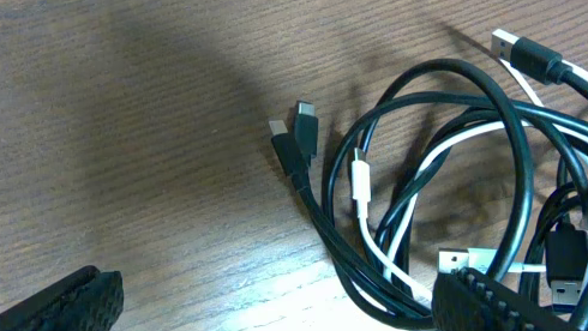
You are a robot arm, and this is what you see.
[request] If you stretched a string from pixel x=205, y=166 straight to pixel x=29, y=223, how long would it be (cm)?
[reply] About 8.1 centimeters.
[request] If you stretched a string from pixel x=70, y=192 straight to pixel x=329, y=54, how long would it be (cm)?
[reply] About 14.1 centimeters.
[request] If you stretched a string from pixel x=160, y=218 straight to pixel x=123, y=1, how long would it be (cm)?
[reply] About 10.7 centimeters.
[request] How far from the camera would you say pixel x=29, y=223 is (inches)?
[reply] 6.6 inches.
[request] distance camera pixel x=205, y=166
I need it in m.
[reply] 0.184 meters, roughly.
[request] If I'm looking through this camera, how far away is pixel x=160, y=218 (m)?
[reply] Maybe 0.178 meters.
